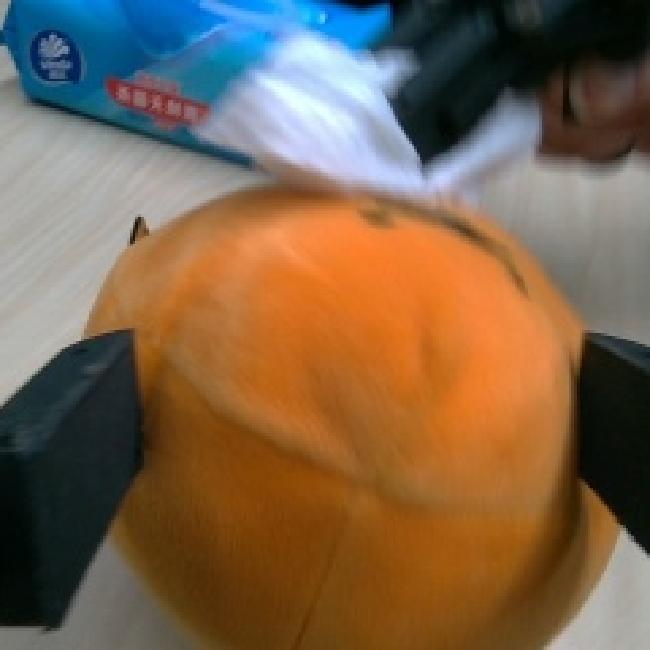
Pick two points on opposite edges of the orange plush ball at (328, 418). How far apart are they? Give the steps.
Real size ≈ 6.6 cm
Opposite edges: (144, 418), (572, 418)
Size in pixels = 572 − 144 = 428 px
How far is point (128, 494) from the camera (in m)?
0.092
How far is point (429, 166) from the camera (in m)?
0.130
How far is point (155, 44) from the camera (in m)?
0.290
